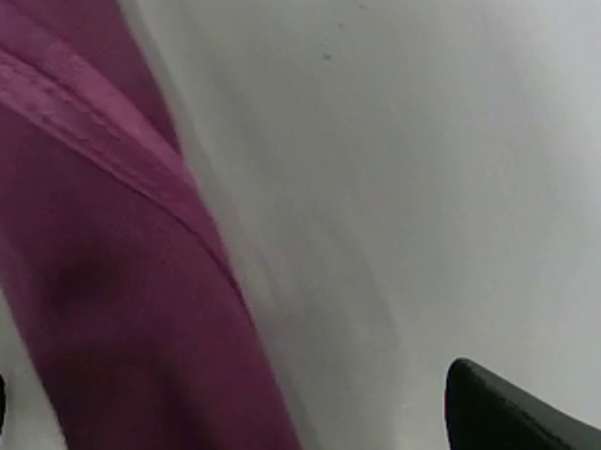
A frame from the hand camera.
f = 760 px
The point at (344, 418) sits 15.9 centimeters from the camera.
Measured from the camera, the point at (254, 0) is 16.1 centimeters away.
The camera is separated from the point at (569, 10) by 17.9 centimeters.
The distance from the camera to the point at (511, 157) is 17.3 centimeters.
The camera sees the point at (194, 6) at a depth of 15.8 centimeters.
The depth at the point at (497, 14) is 17.4 centimeters.
The distance of the point at (254, 0) from the point at (569, 10) is about 7.1 centimeters.
The distance from the camera to the point at (545, 132) is 17.5 centimeters.
